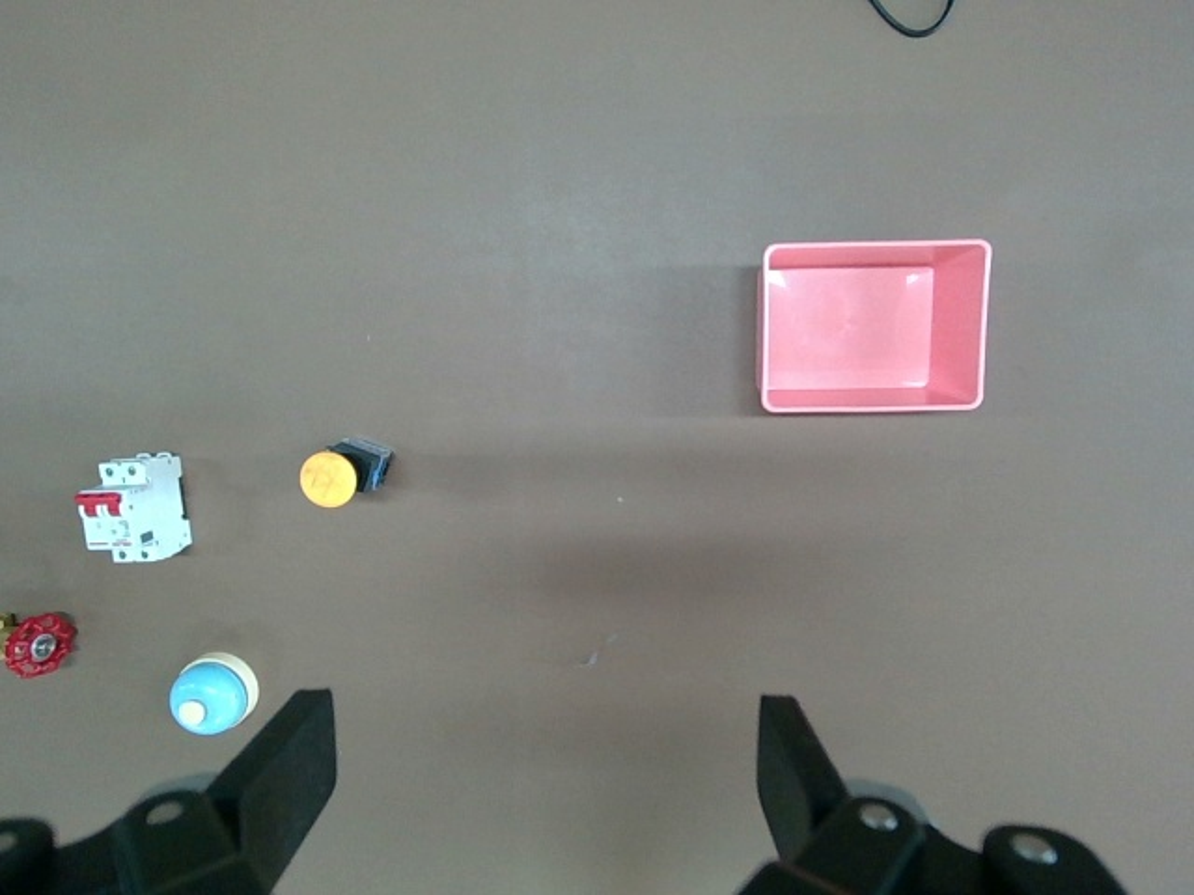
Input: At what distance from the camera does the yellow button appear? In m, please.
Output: about 0.494 metres
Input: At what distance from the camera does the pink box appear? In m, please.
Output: about 0.534 metres
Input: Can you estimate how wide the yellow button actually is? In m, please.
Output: about 0.038 metres
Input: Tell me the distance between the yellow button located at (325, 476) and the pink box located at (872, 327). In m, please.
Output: about 0.407 metres
